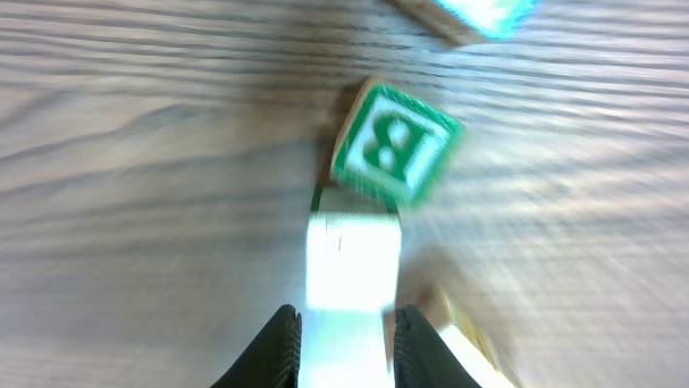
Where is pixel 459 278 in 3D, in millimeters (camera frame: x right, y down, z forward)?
(49, 36, 157)

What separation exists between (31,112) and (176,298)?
93 millimetres

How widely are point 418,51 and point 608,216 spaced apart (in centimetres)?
10.0

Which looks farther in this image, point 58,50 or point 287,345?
point 58,50

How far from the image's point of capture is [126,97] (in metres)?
0.13

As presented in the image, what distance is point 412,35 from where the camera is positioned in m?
0.12

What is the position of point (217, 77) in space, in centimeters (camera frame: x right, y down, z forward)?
(-4.5, -4.2, 13.1)

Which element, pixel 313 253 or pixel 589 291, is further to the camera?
pixel 589 291

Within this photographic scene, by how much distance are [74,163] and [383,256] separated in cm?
12.6

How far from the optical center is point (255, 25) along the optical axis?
4.91 inches

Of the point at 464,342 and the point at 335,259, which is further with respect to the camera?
the point at 464,342

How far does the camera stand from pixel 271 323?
0.08 meters

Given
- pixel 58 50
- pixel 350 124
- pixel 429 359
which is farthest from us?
pixel 58 50

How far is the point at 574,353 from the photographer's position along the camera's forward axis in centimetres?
17.0

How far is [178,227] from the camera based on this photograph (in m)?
0.15

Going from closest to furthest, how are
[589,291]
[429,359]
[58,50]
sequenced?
[429,359], [58,50], [589,291]

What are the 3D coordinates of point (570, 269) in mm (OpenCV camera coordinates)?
(95, 32, 154)

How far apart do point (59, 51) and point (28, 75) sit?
16mm

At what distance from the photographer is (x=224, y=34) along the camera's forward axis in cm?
12.6

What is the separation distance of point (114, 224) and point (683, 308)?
24.7 centimetres

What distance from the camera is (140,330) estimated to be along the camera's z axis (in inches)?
6.75

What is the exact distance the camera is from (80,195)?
0.487 ft

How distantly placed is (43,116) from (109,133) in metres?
0.03
